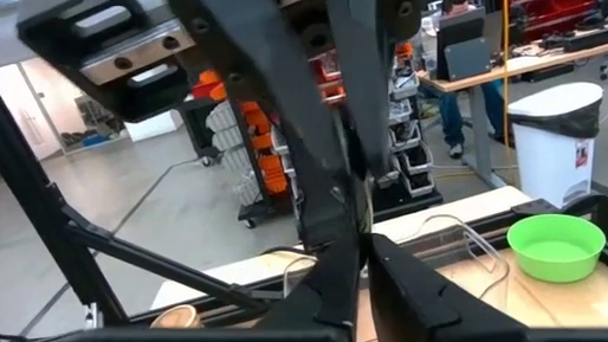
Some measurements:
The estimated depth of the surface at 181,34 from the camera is 6 inches.
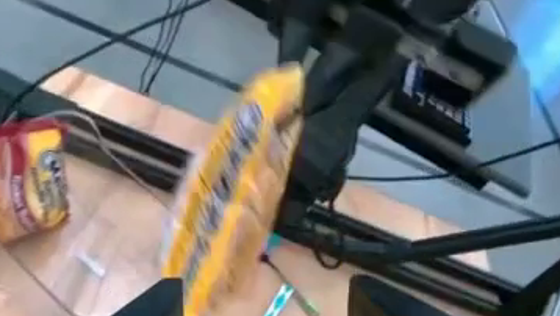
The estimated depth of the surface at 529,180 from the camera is 37 inches.
